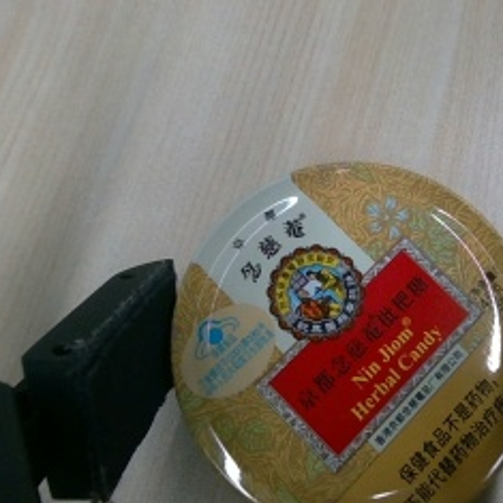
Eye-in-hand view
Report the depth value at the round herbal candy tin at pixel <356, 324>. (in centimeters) 8.8 cm or so.
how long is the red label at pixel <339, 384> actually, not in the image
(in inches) 1.4 in, roughly.
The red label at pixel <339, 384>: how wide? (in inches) About 0.6 in.
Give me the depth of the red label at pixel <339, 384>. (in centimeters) I'd say 8.6 cm.
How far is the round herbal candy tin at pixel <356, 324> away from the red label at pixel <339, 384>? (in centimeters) Estimated: 1.1 cm.
